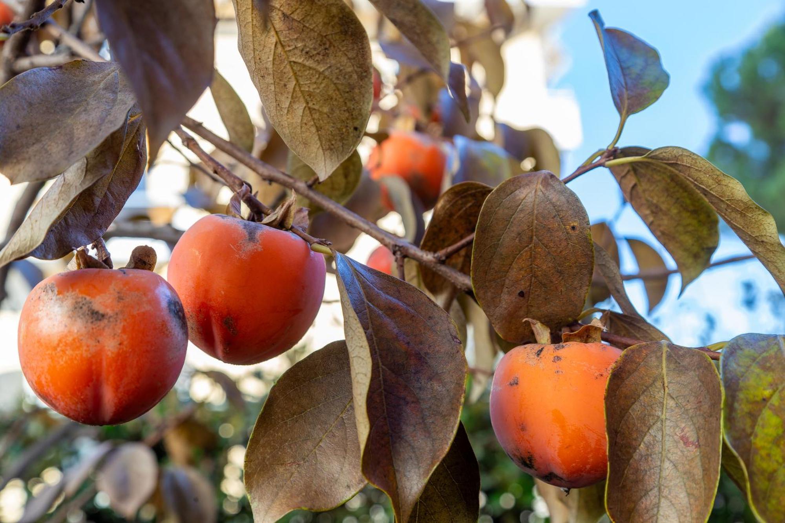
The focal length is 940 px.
[INFO] measured depth of the curled dry leaf at pixel (399,380) (inches): 16
[INFO] estimated 3D distance, the leaf with brown spots at pixel (661,434) to the curled dry leaf at pixel (399,380) (inches): 5
[INFO] range the sunlit leaf at pixel (531,255) to the green-tinged leaf at pixel (305,440) (inches): 6
[INFO] the sunlit leaf at pixel (531,255) camera depth (inches): 19
[INFO] sensor-to-spot at pixel (175,350) distance (inches): 17
[INFO] the ripe orange persimmon at pixel (102,342) range from camera (inches): 16
